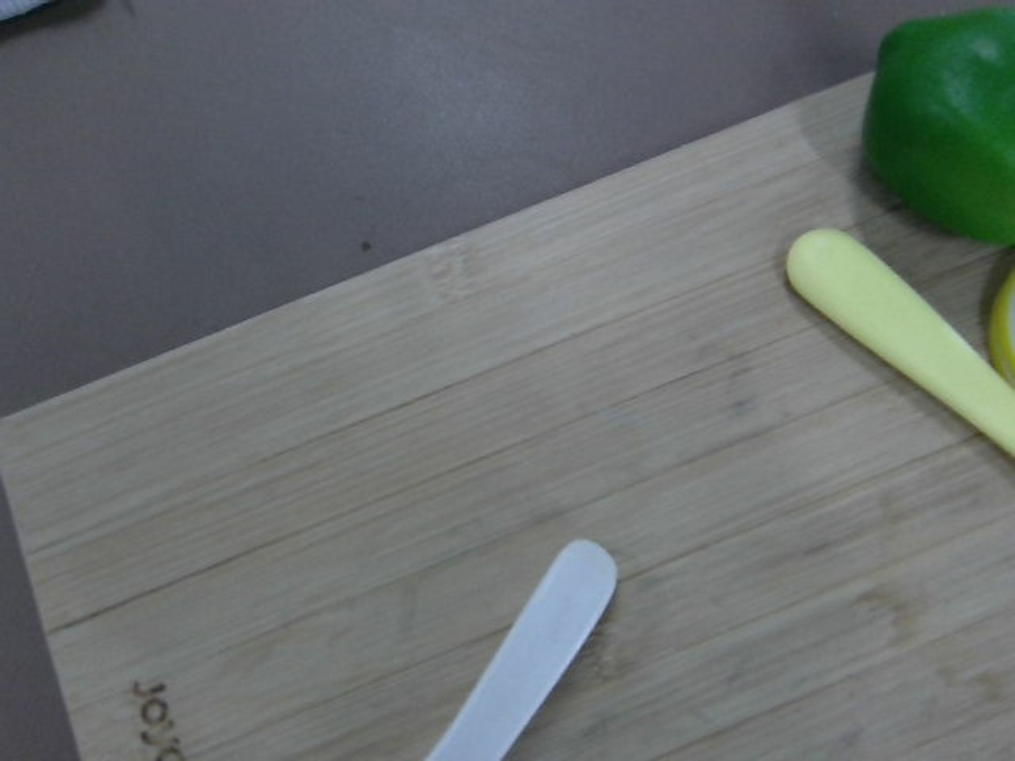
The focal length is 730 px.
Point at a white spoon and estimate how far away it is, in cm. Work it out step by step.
Pixel: (565, 606)
Edge pixels: (501, 645), (557, 681)
Apparent size = √((557 − 501)² + (681 − 645)²) = 67 px
Real size ≈ 1.7 cm
Distance from the camera = focal length × real size / apparent size = 730 × 1.7 / 67 = 18.5 cm
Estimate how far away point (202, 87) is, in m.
0.248
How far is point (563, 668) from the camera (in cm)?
18.5
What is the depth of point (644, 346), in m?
0.212
